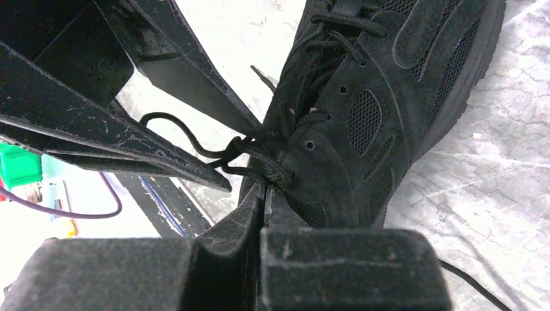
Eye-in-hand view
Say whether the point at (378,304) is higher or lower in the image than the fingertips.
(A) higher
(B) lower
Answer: B
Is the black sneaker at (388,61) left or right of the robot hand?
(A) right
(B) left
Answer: A
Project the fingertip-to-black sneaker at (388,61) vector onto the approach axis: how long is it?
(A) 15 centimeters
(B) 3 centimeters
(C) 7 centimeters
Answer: B
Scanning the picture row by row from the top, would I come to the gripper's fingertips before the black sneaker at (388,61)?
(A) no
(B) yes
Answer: A
